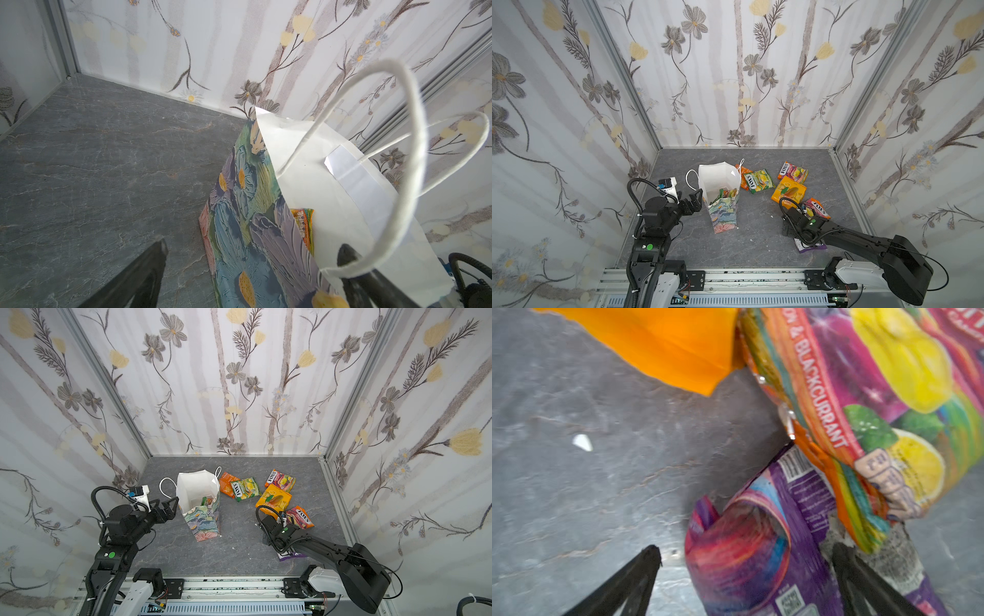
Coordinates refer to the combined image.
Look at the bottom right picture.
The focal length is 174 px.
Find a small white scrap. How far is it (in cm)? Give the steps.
Pixel: (582, 443)
Endpoints: (573, 436), (592, 446)
Span in the image = √((592 - 573)² + (446 - 436)²) = 21 px
Actual span ≈ 1.4 cm
Depth = focal length × actual span / span in the image = 174 × 1.4 / 21 = 11.6 cm
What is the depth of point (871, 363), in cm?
6.5
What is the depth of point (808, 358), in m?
0.07
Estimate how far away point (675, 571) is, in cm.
11.8
